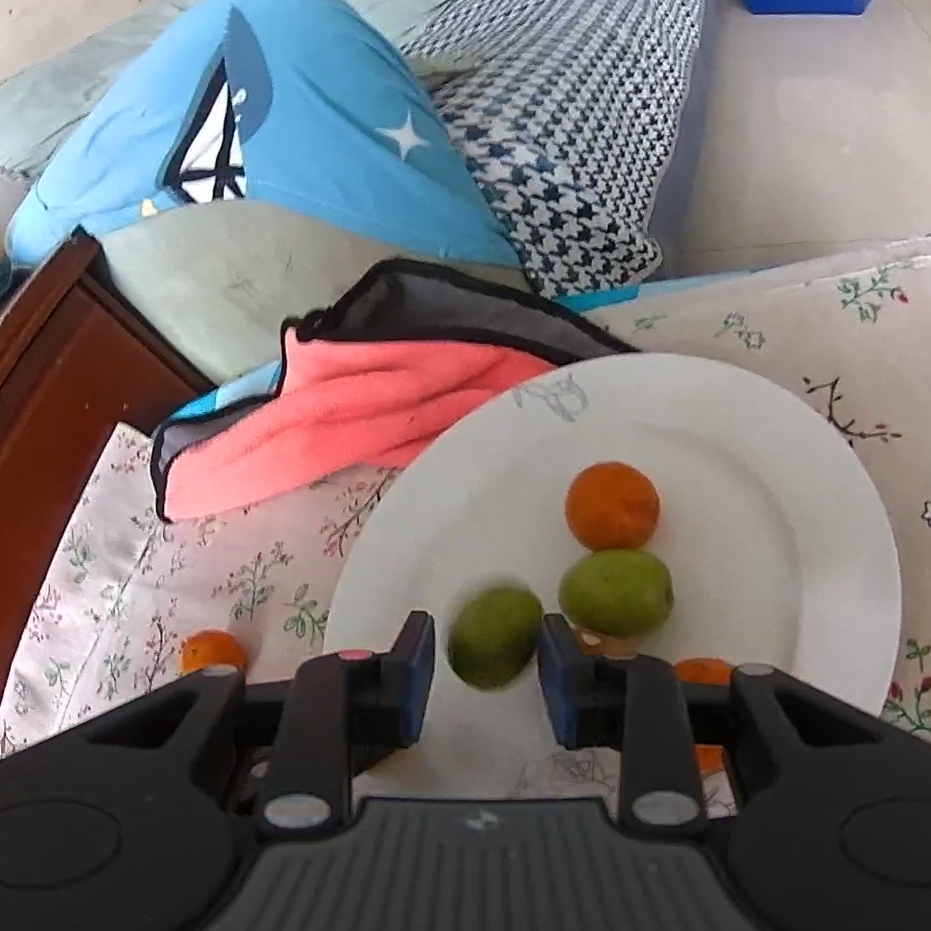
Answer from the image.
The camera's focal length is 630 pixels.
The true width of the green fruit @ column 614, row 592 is 35 mm.
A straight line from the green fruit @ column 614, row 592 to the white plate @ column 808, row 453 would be 80 mm long.
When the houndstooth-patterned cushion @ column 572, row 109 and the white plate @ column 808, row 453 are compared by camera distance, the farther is the houndstooth-patterned cushion.
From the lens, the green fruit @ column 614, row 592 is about 179 mm away.
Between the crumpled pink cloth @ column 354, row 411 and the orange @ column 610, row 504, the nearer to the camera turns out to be the orange.
